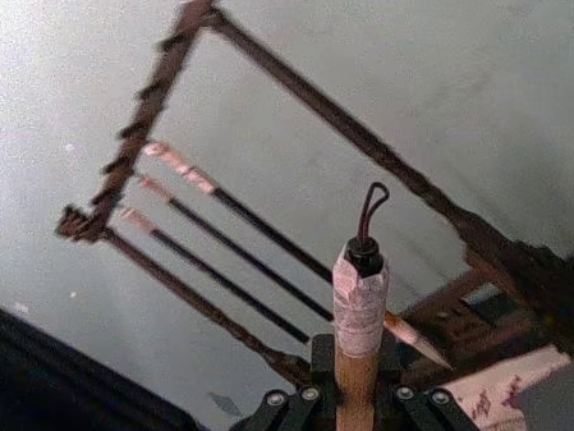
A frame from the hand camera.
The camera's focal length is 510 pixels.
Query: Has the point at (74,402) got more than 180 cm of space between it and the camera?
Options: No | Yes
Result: No
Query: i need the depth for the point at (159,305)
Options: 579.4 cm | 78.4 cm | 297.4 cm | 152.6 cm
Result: 78.4 cm
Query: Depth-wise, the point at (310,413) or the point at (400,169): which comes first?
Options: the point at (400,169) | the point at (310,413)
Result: the point at (310,413)
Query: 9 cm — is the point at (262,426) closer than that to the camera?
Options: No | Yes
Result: No
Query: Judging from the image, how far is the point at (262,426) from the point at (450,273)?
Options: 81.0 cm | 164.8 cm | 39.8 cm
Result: 39.8 cm
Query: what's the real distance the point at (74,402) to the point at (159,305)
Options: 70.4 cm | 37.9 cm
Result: 37.9 cm
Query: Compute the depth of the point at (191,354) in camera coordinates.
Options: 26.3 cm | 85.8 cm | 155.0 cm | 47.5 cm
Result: 85.8 cm
